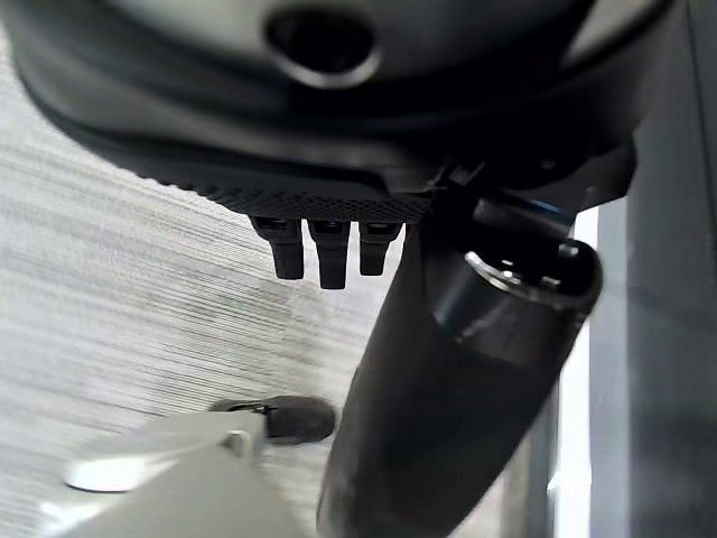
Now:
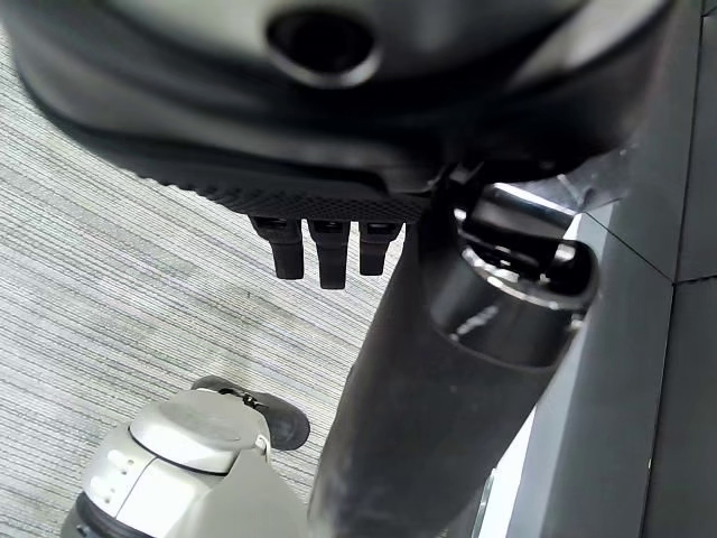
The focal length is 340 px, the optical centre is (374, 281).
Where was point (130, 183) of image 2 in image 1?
[52, 416]
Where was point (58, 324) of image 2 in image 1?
out of view
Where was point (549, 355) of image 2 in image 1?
on the gripper
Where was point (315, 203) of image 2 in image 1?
on the gripper
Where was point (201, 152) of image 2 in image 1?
on the gripper
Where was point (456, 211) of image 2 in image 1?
moved
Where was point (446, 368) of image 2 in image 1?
on the gripper
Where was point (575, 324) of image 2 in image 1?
on the gripper
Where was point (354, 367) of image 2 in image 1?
on the gripper
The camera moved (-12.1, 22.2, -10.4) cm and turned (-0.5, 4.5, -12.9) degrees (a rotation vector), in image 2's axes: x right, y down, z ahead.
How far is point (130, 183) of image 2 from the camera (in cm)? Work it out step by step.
Same point in image 1: (52, 416)
Lens distortion: small
Without the rotation = (52, 416) rotated by (0.5, -4.5, 12.9) degrees = (-26, 340)
Shift in y = 340 - 183 = 157 px
Pixels from centre = 340 - 281 = 59 px
Depth = (focal length * move down - pixels from centre * move ahead) / shift = (340 * 22.2 - 59 * (-10.4)) / 157 = (7548 - (-613.6)) / 157 = 8161.6 / 157 = 52.0 cm
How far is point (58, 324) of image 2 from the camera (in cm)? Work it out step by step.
Same point in image 1: out of view, so can't triangulate
Depth by eye ~ 47.4 cm
